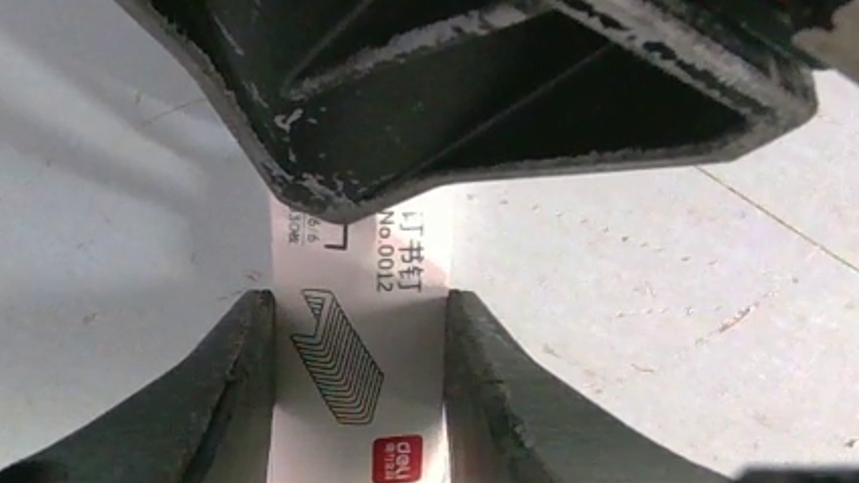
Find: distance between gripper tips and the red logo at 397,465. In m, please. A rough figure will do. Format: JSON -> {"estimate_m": 0.03}
